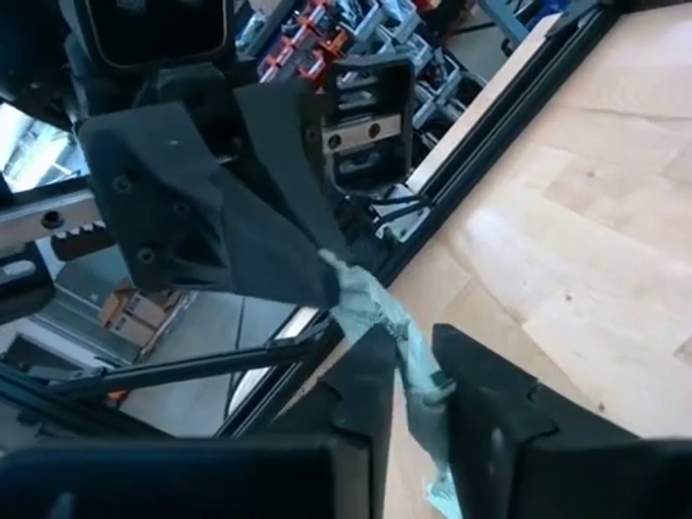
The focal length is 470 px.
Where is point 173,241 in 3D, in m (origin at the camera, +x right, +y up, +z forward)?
(-0.054, 0.006, 0.148)

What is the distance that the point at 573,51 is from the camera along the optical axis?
480 mm

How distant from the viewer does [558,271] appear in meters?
0.334

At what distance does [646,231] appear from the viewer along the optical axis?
0.954 feet

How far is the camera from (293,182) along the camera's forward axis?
13.3 cm

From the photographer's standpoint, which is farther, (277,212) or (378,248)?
(378,248)

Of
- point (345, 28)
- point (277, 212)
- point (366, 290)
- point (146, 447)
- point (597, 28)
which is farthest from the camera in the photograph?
point (345, 28)

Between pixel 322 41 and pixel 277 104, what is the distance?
202.3 centimetres

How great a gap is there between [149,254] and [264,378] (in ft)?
1.643

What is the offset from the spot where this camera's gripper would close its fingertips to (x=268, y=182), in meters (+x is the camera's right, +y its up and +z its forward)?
(-0.037, 0.042, 0.028)

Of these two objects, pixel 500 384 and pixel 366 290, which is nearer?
pixel 500 384

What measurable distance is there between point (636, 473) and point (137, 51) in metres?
0.176

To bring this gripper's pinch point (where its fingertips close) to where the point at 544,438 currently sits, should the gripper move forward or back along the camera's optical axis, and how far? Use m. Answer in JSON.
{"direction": "back", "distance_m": 0.052}

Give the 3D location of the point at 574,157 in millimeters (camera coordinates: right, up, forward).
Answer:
(199, 88, 397)

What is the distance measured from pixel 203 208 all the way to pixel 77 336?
4870 millimetres

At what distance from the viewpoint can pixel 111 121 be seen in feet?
0.424

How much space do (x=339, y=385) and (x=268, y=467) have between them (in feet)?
0.125

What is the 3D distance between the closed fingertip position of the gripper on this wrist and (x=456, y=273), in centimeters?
34.6

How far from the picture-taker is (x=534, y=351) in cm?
31.0

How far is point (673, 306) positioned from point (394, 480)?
0.223 meters

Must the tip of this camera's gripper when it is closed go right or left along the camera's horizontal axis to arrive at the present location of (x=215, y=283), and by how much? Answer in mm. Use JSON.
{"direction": "left", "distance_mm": 53}

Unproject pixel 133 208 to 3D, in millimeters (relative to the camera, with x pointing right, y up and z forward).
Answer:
(-62, 15, 138)

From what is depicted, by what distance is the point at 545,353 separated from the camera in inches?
11.84

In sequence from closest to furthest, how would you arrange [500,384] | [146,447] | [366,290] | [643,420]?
[146,447], [500,384], [366,290], [643,420]

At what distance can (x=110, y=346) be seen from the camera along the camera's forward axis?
4.392 m

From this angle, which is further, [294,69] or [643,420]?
[294,69]

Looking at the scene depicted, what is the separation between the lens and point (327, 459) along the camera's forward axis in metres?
0.035
